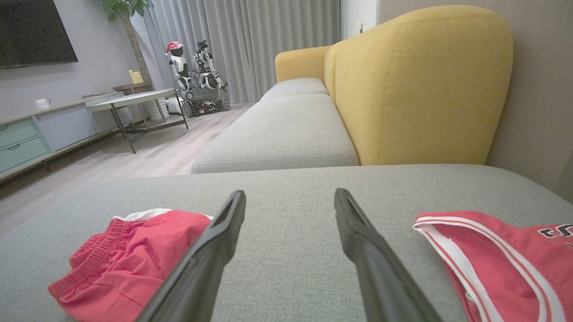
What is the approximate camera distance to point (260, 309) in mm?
229

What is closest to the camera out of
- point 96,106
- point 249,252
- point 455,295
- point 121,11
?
point 455,295

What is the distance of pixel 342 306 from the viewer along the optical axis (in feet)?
0.727

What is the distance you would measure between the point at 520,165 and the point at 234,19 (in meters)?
3.863

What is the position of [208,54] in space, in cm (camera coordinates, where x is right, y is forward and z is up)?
(-112.2, 313.1, 178.2)

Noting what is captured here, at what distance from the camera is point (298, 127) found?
2.724 feet

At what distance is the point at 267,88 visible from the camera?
367.8cm

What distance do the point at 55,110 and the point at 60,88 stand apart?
0.536 m

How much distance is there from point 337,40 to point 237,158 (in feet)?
10.998

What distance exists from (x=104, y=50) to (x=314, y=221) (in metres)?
3.633

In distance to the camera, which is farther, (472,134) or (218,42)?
(218,42)

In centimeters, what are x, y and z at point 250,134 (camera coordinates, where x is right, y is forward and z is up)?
(-13.7, 81.6, 16.5)

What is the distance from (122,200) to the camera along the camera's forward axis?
0.467m

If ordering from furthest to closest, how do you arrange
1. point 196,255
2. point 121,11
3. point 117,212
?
point 121,11
point 117,212
point 196,255

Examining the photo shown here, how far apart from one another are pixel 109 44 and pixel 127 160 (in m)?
1.969

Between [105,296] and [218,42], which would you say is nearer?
[105,296]

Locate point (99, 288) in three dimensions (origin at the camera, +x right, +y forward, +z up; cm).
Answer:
(-20.3, 23.0, -11.9)

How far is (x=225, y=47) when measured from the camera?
135.08 inches

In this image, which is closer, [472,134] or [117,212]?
[117,212]

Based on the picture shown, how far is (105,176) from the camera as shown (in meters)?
1.601

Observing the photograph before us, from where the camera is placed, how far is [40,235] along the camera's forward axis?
0.394m

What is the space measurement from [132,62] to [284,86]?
242.7cm

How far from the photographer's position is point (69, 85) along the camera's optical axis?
2.211 m
